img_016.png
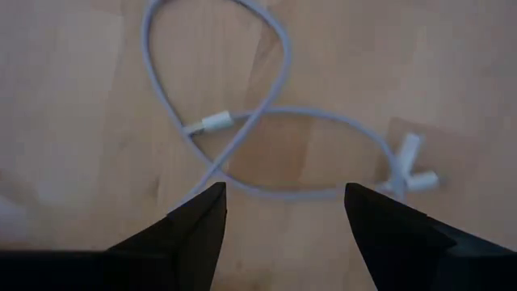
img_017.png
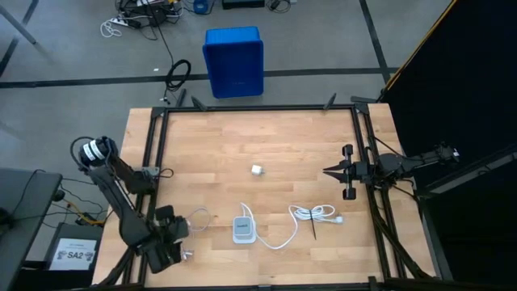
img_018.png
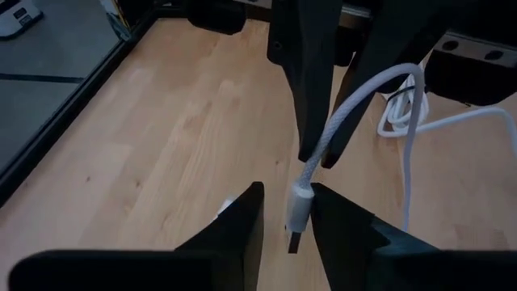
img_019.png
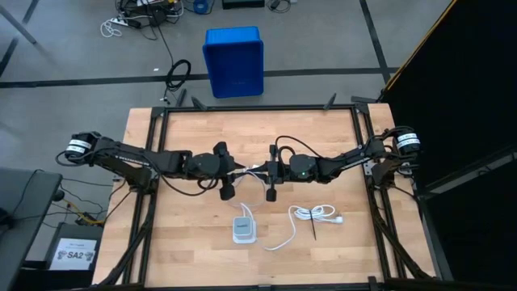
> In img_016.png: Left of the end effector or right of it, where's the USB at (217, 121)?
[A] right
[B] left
B
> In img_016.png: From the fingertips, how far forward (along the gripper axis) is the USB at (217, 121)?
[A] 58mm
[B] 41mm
A
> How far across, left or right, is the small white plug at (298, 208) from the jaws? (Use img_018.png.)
5mm right.
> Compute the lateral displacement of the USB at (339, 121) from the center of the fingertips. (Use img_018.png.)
18mm right.
